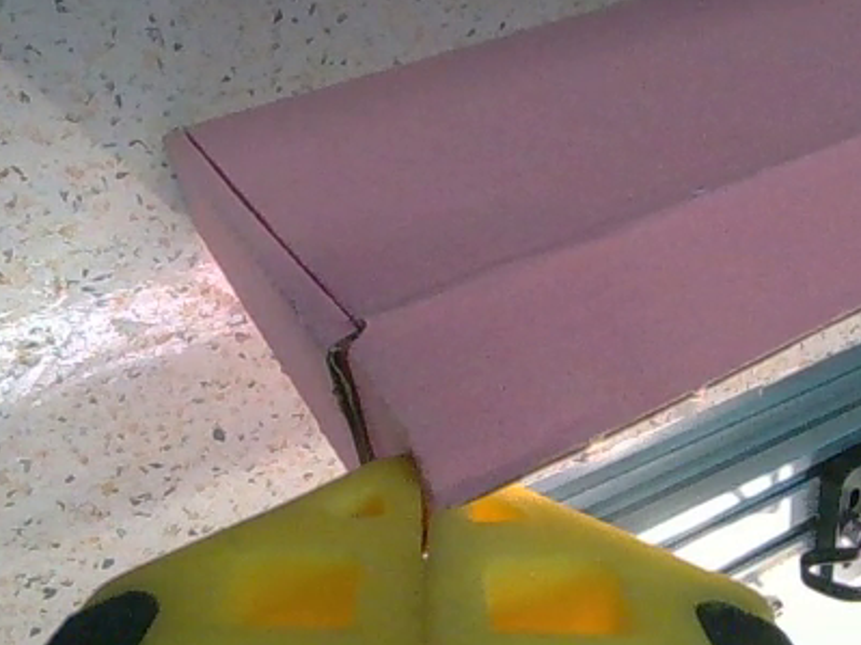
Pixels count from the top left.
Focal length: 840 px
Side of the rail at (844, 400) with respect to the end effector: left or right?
Right.
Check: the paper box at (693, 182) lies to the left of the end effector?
No.
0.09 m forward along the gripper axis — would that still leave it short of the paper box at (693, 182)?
No.
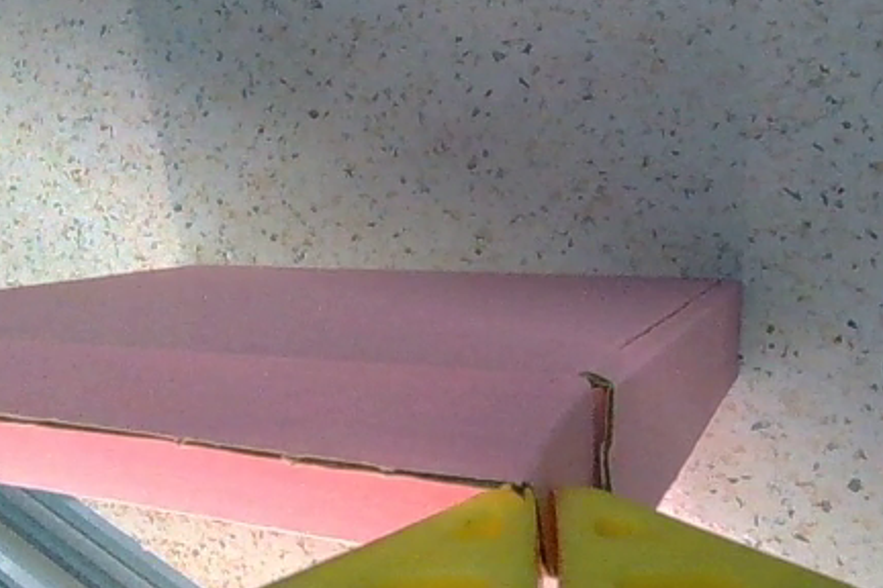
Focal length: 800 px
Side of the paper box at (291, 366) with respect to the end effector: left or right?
Left.
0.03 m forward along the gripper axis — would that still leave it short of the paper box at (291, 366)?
Yes.
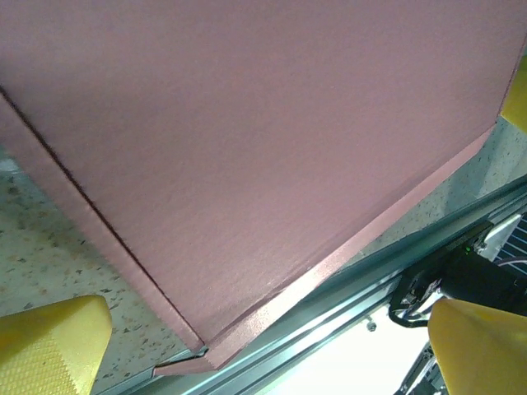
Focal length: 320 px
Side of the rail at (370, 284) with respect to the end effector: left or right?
Right.
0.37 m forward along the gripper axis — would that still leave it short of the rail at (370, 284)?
No.
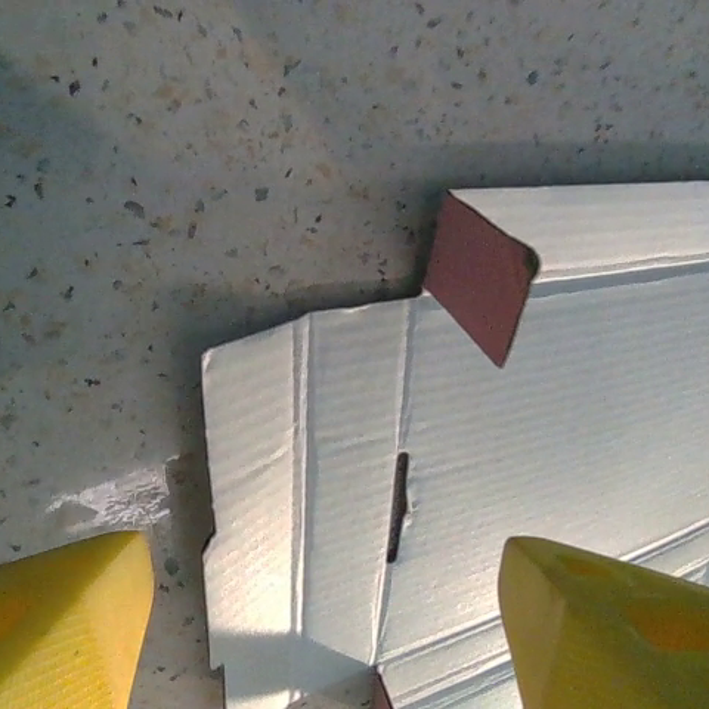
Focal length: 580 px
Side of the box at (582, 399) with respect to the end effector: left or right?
Right.
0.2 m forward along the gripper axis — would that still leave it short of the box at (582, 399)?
No.
